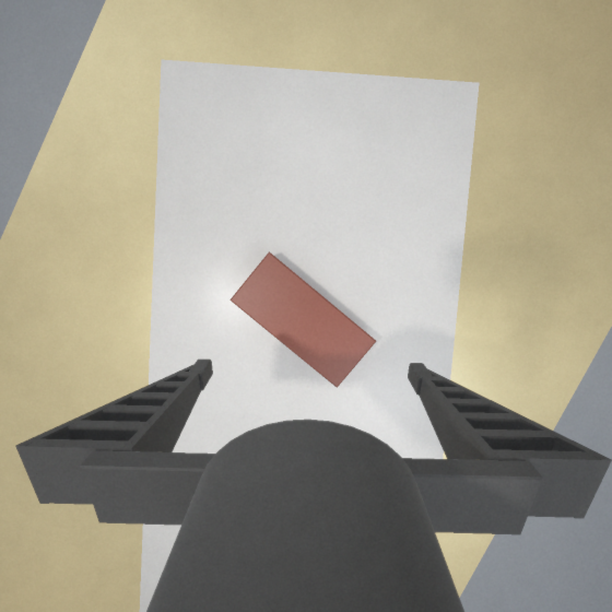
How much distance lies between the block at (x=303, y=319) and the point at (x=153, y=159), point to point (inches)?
It's about 7.8 inches.
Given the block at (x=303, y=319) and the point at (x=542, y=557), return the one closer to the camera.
Looks like the block at (x=303, y=319).
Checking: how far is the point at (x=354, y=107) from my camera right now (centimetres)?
Estimated at 25.7 centimetres.
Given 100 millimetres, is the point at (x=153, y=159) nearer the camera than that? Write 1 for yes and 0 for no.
0
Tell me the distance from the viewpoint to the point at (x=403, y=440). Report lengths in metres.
Roughly 0.274 metres.
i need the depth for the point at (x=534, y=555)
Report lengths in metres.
Estimated at 0.970 metres.
